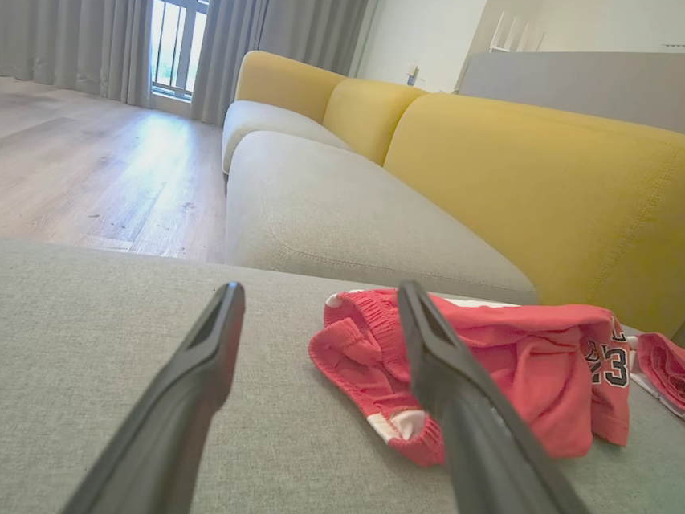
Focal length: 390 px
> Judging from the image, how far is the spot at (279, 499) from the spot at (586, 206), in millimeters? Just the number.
804
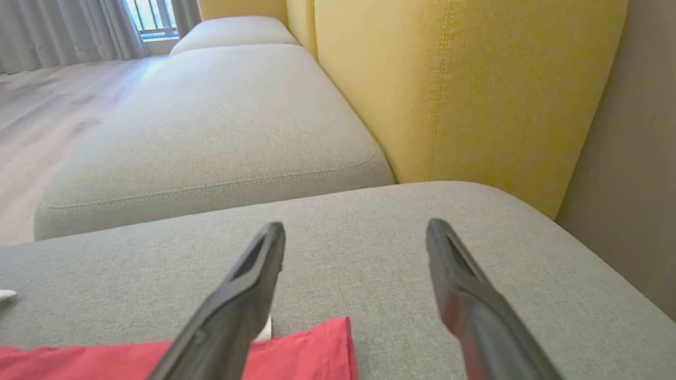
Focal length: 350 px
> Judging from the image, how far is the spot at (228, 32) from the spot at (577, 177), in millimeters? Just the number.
1672
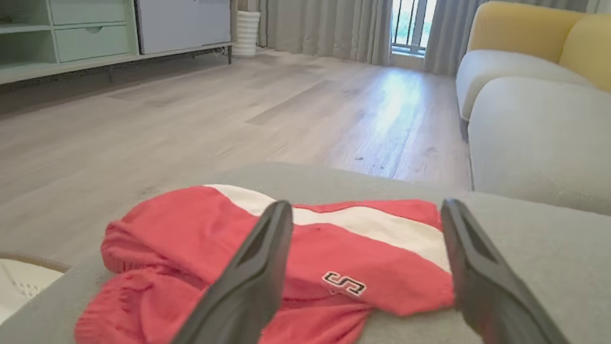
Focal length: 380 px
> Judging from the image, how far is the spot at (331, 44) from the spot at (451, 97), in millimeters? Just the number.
1595
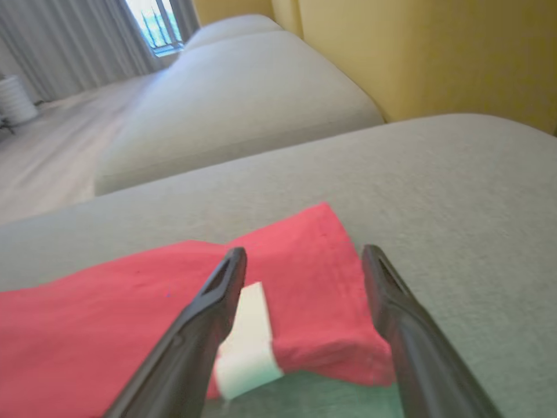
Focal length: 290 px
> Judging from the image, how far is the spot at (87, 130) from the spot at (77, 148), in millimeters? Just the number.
324
